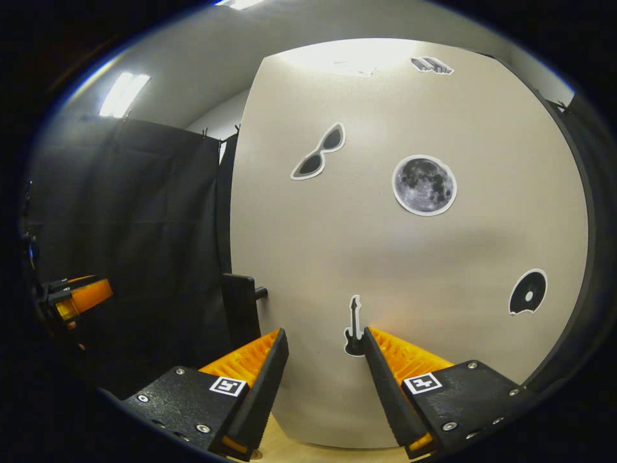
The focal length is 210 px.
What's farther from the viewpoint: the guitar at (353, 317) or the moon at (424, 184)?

The guitar

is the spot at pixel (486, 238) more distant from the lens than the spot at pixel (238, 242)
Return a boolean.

False

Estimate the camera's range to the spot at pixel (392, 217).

About 109 millimeters

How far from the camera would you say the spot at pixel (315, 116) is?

About 143 millimeters

